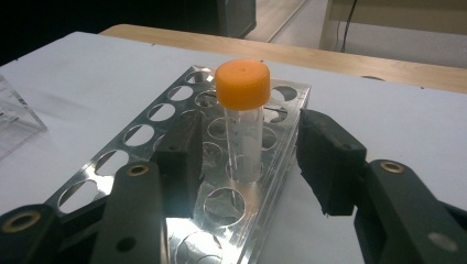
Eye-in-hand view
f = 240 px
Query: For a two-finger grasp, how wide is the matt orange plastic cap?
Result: 0.8in
